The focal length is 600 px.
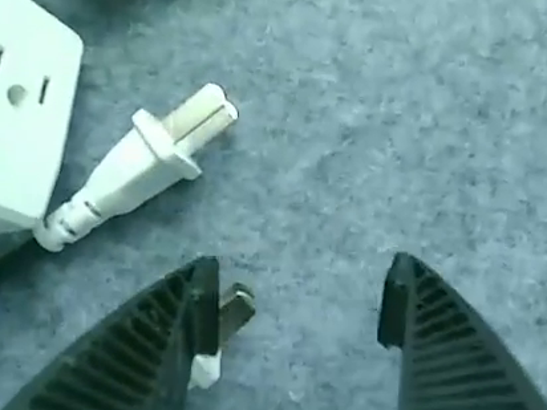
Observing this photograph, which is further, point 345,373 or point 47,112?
point 345,373

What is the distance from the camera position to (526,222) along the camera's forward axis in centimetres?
15.3

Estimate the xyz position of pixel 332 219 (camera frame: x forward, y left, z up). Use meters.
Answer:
(0.149, -0.015, -0.004)

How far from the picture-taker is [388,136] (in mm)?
151

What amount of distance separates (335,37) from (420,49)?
2.2cm

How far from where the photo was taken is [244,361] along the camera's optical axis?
14.5cm

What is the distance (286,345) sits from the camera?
14.6cm

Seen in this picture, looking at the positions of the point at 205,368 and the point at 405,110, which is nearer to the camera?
the point at 205,368

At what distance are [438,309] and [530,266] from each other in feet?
0.182

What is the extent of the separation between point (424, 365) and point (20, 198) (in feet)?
0.264

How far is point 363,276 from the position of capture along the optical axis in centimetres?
14.9

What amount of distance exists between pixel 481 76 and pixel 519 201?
0.109 ft

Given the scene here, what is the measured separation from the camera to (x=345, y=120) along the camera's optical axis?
0.150 m

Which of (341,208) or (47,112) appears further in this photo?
(341,208)

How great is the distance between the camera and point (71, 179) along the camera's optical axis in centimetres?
14.2

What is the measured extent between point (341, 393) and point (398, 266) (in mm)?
41

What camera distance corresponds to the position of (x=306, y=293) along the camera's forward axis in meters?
0.147

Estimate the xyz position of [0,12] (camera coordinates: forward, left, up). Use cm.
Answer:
(11.7, 5.5, 3.9)

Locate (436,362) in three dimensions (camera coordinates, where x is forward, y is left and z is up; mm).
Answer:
(97, -26, -25)

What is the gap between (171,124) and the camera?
0.128 metres
